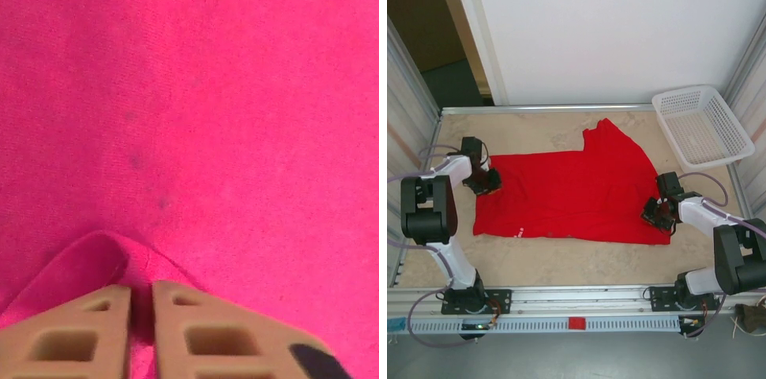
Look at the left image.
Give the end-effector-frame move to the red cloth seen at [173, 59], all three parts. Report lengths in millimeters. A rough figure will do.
7 right, 51 up, 19 forward

